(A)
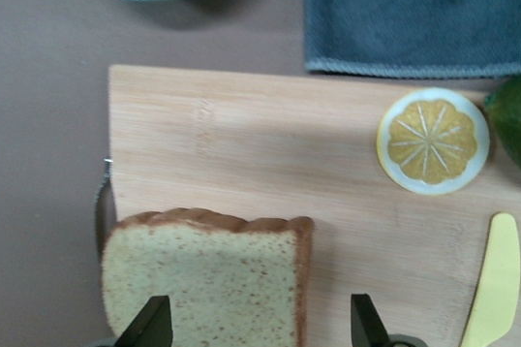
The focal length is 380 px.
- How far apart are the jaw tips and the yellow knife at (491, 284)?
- 13.7 centimetres
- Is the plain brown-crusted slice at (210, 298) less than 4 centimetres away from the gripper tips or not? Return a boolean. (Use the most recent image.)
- false
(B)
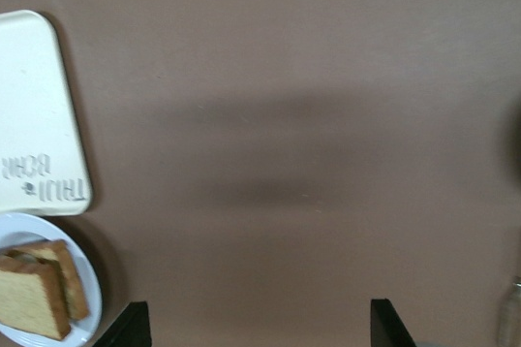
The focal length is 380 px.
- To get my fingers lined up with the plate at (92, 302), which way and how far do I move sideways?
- left 25.0 centimetres
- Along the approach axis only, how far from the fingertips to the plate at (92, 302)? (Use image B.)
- 32.9 centimetres
